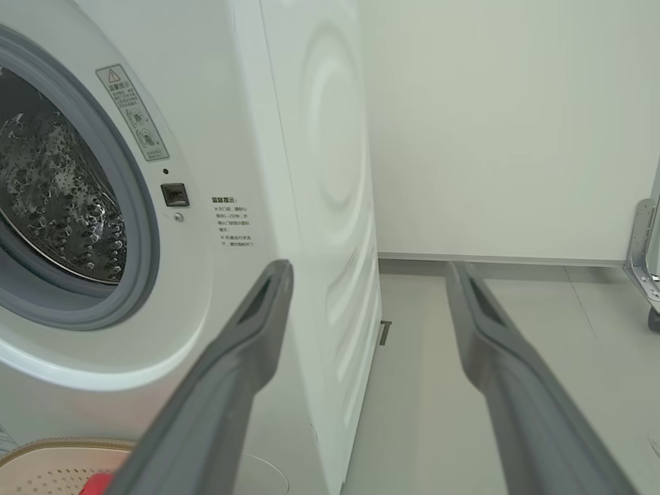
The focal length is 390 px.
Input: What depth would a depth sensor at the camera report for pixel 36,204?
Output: 55.0 cm
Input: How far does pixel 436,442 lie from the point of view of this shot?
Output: 62.1 cm
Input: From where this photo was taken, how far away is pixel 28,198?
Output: 54.4 cm
